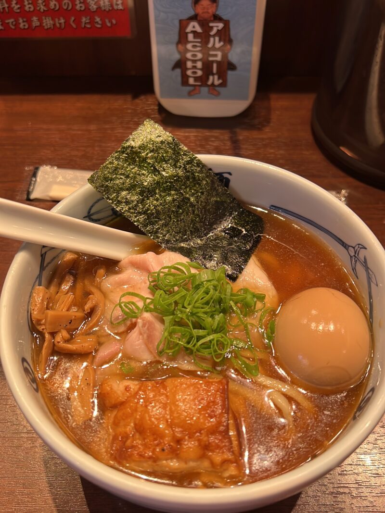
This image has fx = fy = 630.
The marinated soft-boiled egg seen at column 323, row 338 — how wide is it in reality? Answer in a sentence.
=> I'd put it at 4.6 cm.
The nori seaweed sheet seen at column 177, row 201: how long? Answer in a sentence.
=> It comes to about 9.2 cm.
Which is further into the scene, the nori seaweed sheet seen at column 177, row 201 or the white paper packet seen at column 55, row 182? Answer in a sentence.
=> My answer is the white paper packet.
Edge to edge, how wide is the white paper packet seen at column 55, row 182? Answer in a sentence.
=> It measures about 2.3 cm.
